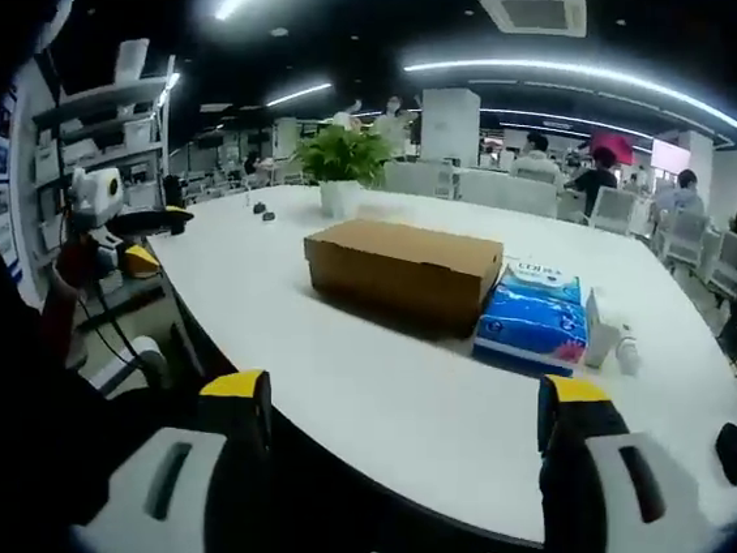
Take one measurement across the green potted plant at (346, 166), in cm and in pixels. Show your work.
Real size ≈ 27.9 cm
Edges: (318, 182), (388, 145)
Size in the image = √((388 − 318)² + (182 − 145)²) = 79 px
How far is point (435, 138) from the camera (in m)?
5.108
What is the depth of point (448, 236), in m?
0.463
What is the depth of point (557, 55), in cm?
241.2
